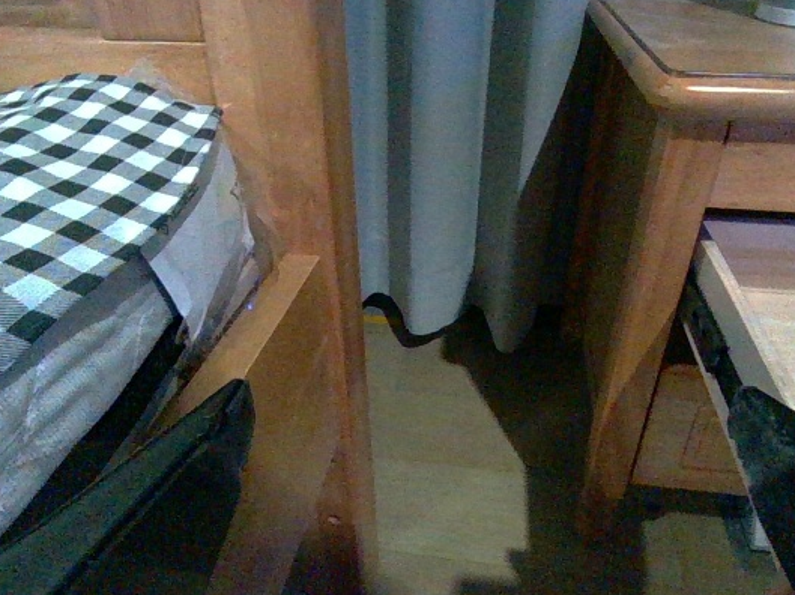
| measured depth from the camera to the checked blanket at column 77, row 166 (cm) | 24.5 |
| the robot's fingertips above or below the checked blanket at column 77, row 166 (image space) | below |
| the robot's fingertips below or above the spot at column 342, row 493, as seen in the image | above |
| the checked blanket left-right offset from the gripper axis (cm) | 15.6 to the left |
